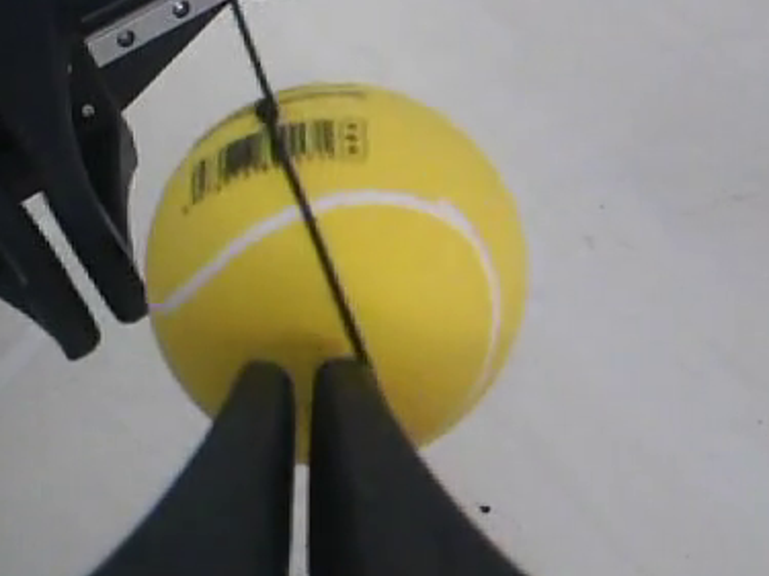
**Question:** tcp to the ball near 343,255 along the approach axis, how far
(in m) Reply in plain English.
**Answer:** For the fingertips to be even with the ball near 343,255, the arm must advance 0.009 m.

